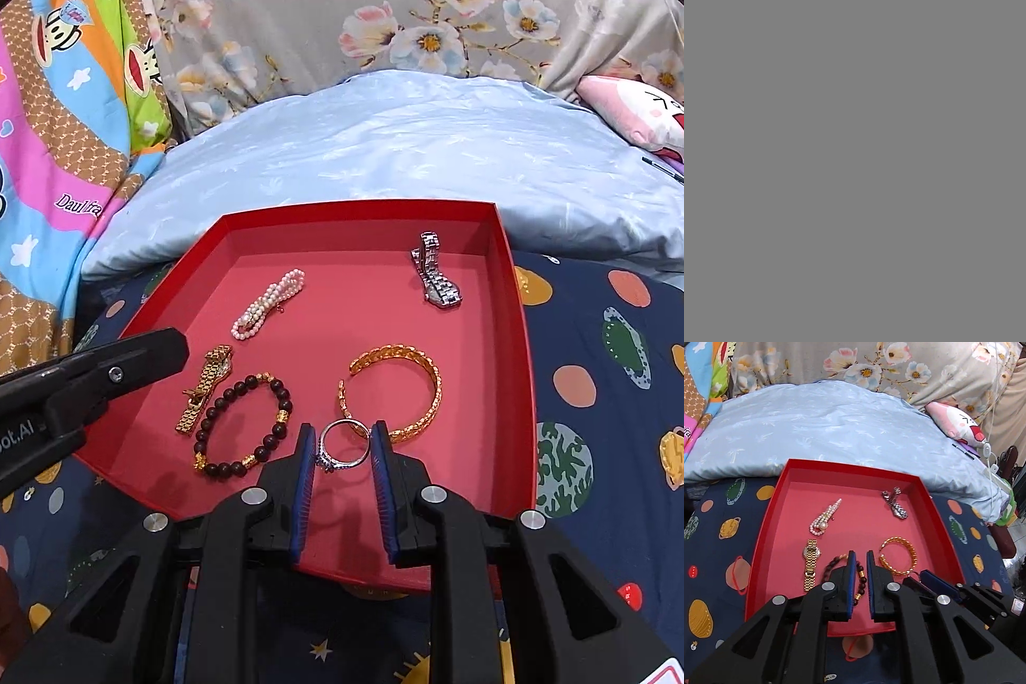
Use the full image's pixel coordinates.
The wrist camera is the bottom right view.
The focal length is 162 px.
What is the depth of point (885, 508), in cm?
28.2
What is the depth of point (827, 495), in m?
0.27
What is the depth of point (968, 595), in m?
0.12
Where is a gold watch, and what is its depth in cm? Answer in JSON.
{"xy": [810, 565], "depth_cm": 17.9}
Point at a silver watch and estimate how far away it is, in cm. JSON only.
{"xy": [895, 505], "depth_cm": 28.3}
